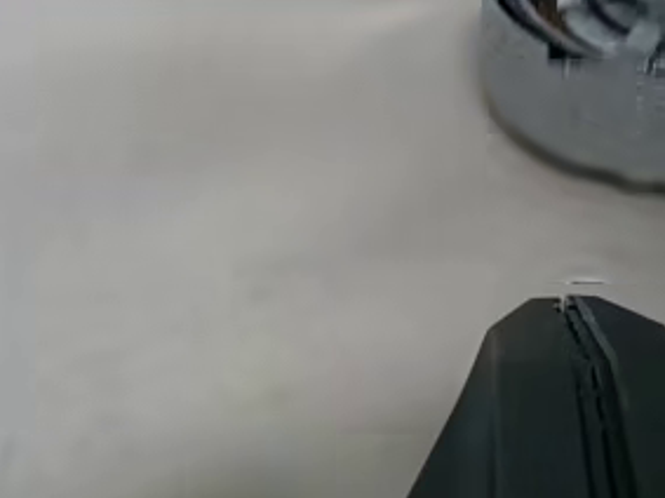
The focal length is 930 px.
- Depth comparison between pixel (553,372) and pixel (165,355): which is farther?
[a] pixel (553,372)
[b] pixel (165,355)
- b
- Depth comparison between pixel (205,362) and pixel (435,487): which is farther?
[a] pixel (435,487)
[b] pixel (205,362)
- b
- Depth comparison between pixel (593,48) and pixel (442,485): which is farther?
[a] pixel (593,48)
[b] pixel (442,485)
- a
- Is distance camera to pixel (99,330) smaller than 30 centimetres?
[a] Yes
[b] No
- a
- Pixel (165,355) to pixel (553,372), how far?
[a] 10.2 centimetres
[b] 4.7 centimetres
- a
